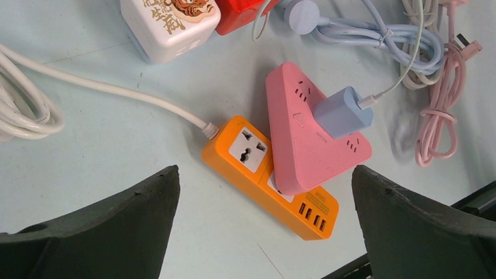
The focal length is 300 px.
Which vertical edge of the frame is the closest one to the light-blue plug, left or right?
right
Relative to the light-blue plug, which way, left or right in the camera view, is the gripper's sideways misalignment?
left
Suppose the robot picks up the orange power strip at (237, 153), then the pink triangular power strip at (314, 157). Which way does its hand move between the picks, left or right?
right
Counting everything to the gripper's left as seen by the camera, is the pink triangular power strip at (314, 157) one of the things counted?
no
